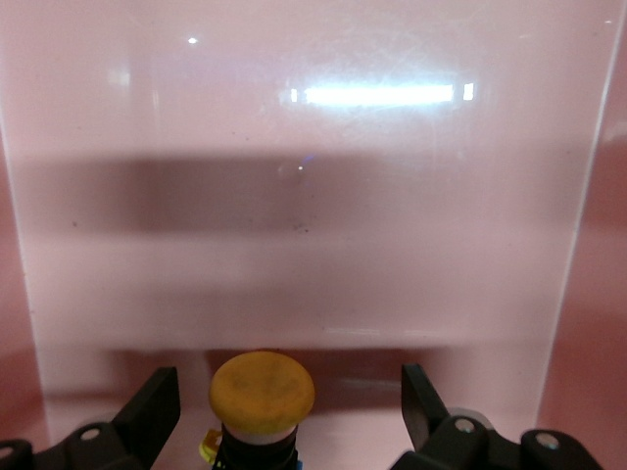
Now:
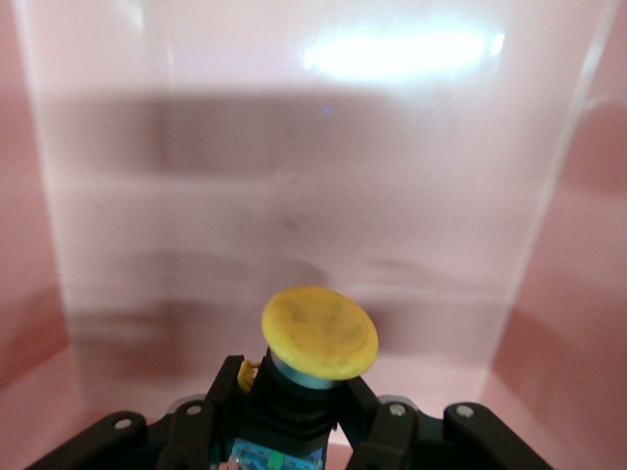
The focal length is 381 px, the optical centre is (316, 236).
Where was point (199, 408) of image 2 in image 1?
on the gripper
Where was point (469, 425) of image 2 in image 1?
on the gripper
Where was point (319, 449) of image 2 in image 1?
moved
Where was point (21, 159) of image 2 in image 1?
out of view
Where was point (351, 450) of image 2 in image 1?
on the gripper
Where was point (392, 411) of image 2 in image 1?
on the gripper
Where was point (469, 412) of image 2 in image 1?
on the gripper
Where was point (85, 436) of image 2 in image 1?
on the gripper
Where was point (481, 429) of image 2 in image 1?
on the gripper
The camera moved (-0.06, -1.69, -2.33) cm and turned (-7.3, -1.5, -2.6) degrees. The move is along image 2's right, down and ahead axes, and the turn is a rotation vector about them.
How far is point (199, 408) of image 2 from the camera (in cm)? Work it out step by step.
Same point in image 1: it moves with the camera, so can't triangulate
Depth ≈ 11.5 cm
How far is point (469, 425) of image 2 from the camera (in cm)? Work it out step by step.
Same point in image 1: it moves with the camera, so can't triangulate
Depth ≈ 9.8 cm
